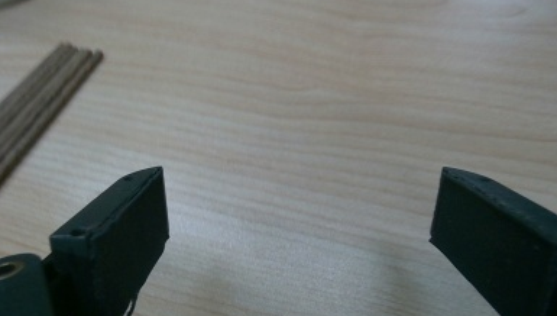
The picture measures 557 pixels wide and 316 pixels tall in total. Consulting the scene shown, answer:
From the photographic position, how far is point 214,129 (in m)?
0.153

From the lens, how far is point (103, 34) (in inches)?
7.79

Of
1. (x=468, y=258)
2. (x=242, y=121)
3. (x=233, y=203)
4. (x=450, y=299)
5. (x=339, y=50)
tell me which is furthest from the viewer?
(x=339, y=50)

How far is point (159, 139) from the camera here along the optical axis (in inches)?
5.95

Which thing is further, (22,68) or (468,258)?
(22,68)

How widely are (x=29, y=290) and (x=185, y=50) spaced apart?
15.9 centimetres

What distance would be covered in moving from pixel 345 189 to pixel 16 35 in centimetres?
23.2

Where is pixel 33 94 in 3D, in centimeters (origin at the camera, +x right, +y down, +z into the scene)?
(-13.4, -3.5, 16.8)

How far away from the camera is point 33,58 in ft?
0.621

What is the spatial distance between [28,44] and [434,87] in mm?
245

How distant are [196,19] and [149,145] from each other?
0.319ft

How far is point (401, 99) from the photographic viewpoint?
15.7 cm

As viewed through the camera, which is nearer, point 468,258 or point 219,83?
point 468,258

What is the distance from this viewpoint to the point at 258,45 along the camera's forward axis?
18.3 cm

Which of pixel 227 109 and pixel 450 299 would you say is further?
pixel 227 109

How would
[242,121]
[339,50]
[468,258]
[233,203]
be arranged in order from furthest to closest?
1. [339,50]
2. [242,121]
3. [233,203]
4. [468,258]

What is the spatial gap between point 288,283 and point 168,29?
168 millimetres

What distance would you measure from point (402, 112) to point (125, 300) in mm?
136

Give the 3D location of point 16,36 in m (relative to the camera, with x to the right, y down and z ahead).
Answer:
(-0.172, -0.080, 0.202)

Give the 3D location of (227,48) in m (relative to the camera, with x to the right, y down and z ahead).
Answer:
(-0.030, -0.064, 0.183)

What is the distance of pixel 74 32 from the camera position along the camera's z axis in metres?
0.201

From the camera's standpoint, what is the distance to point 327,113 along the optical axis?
0.506 feet

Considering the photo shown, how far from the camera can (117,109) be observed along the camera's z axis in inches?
6.43
